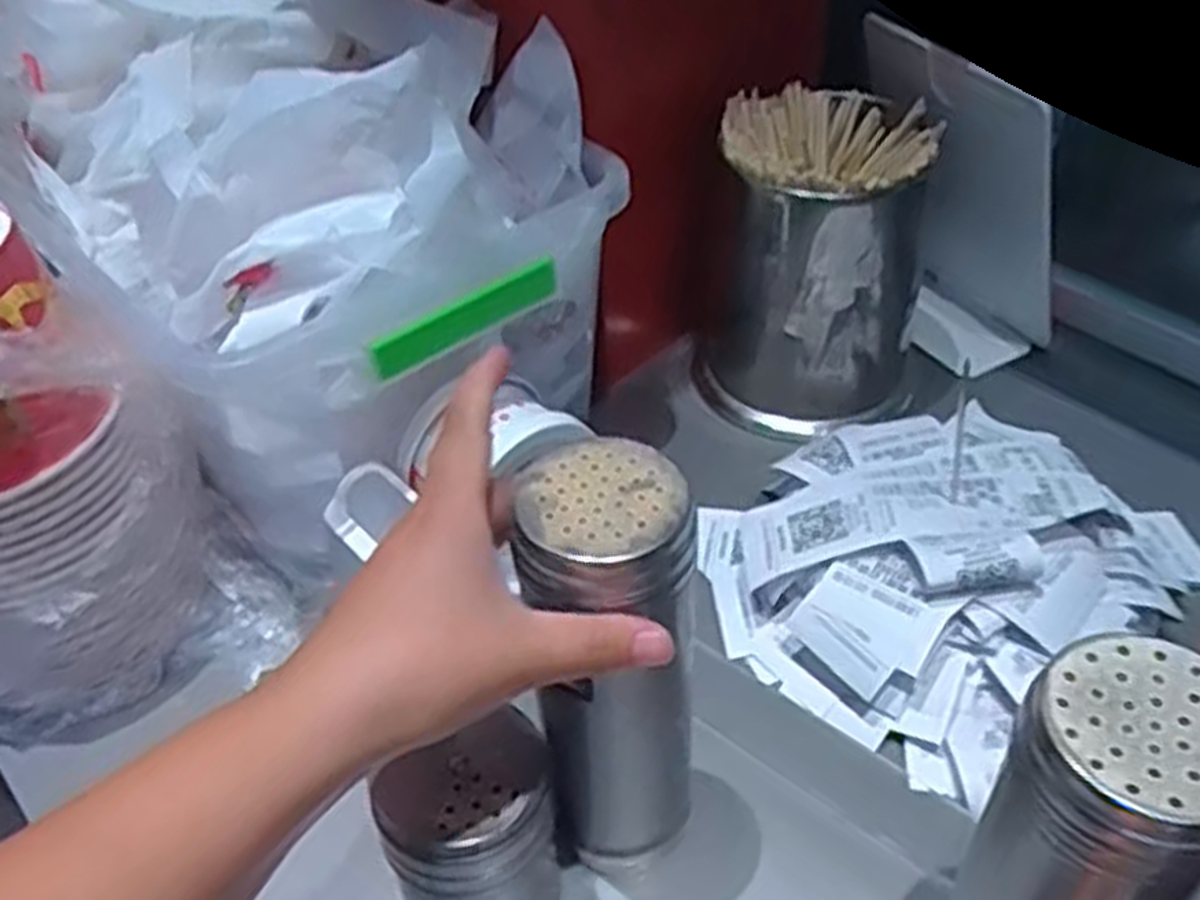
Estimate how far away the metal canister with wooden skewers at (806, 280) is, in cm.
67.2
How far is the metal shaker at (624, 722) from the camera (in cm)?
42.0
